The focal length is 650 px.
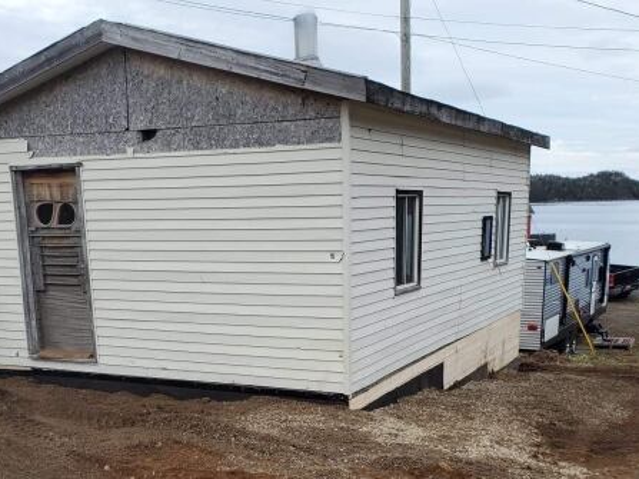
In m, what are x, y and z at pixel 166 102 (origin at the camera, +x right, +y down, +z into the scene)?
(-1.55, -1.39, 6.58)

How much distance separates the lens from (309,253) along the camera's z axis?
616 centimetres

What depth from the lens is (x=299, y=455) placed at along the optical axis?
16.9ft

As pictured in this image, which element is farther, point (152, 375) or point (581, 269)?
point (581, 269)

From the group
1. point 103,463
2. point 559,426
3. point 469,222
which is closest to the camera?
point 103,463

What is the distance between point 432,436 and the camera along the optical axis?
240 inches

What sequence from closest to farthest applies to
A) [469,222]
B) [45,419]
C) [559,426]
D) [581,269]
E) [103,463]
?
[103,463]
[45,419]
[559,426]
[469,222]
[581,269]

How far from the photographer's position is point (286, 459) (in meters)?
5.05

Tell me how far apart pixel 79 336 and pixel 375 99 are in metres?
4.28

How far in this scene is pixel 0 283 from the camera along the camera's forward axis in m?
7.45

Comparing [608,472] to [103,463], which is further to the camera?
[608,472]

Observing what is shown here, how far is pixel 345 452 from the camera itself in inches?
208

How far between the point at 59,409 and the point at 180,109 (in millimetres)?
3192

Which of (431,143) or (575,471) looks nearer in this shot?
(575,471)

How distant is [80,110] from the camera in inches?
272

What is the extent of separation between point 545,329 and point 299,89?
8.69m

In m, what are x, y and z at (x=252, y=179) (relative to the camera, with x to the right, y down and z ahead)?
(-0.65, -0.58, 6.30)

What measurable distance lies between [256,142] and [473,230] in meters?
4.15

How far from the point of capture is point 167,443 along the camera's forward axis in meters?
5.25

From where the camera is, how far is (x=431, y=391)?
7919 mm

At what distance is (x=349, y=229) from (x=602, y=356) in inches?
411

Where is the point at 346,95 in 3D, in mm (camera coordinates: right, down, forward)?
(236, -1263, 5728)

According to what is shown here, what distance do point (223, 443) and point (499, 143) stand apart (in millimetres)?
6653
